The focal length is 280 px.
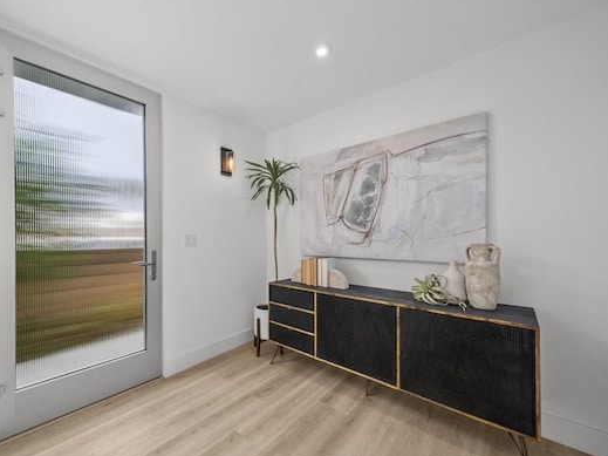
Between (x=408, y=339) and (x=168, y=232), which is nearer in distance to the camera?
(x=408, y=339)

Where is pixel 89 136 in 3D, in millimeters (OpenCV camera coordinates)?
(-1632, -689, 1985)

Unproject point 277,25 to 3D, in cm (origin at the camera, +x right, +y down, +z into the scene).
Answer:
(-18, -126, 177)

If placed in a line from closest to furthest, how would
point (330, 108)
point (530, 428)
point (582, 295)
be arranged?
point (530, 428)
point (582, 295)
point (330, 108)

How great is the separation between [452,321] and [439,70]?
1881 mm

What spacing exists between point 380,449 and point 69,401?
6.88 feet

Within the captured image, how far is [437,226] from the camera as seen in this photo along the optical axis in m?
2.23

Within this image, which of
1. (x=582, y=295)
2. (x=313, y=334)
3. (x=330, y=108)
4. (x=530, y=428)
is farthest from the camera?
(x=330, y=108)

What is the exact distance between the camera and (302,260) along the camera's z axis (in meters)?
2.69

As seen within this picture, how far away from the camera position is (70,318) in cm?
183

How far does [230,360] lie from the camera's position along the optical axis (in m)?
2.69

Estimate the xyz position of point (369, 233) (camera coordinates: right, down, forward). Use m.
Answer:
(0.57, 0.06, 2.57)

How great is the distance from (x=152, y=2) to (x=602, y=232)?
284 centimetres

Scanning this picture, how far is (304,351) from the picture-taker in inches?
96.5

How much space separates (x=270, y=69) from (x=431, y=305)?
2.11 meters

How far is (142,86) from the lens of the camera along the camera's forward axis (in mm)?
2276

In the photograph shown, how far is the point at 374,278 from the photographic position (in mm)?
2579

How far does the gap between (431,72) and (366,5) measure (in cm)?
96

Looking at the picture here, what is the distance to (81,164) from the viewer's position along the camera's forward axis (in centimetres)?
192

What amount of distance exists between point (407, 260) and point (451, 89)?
1.35 meters

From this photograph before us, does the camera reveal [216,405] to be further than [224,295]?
No

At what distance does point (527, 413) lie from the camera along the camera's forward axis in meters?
1.52

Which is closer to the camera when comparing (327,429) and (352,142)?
(327,429)
